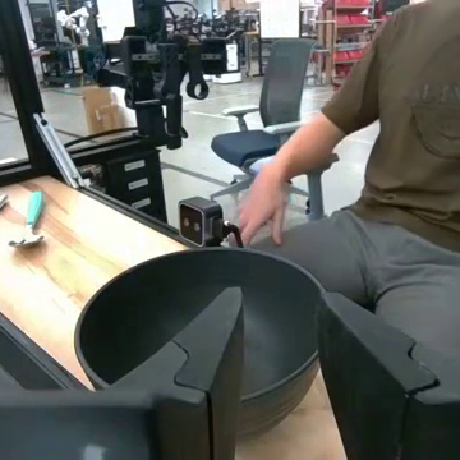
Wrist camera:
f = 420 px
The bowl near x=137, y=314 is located twenty-one centimetres from the end effector's fingertips.
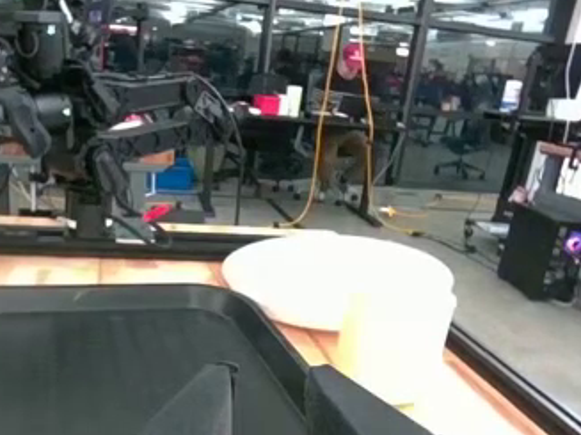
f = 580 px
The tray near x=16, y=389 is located thirty-seven centimetres from the end effector's fingertips.
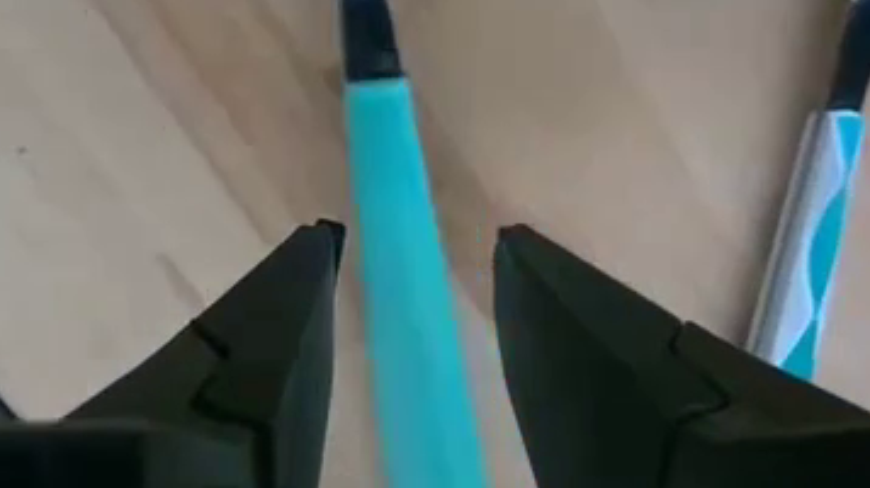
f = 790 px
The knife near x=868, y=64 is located eight centimetres from the end effector's fingertips.
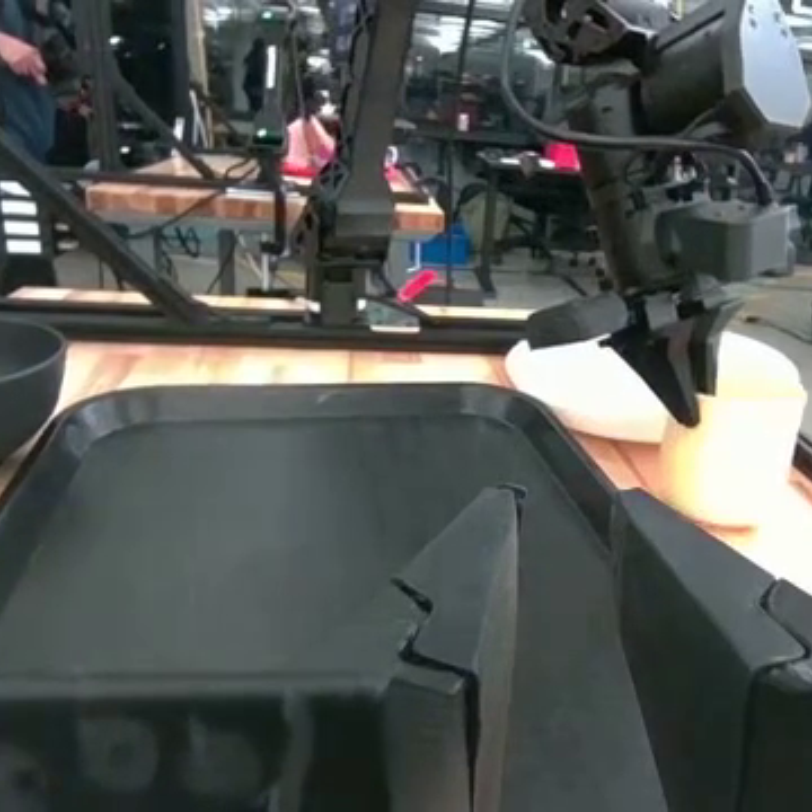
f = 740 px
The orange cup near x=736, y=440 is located thirty-seven centimetres from the end effector's fingertips.
